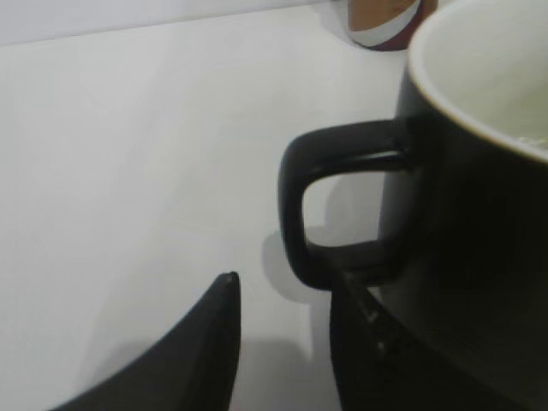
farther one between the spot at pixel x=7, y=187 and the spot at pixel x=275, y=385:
The spot at pixel x=7, y=187
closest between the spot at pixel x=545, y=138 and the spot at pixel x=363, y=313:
The spot at pixel x=363, y=313
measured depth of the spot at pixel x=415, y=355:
0.08m
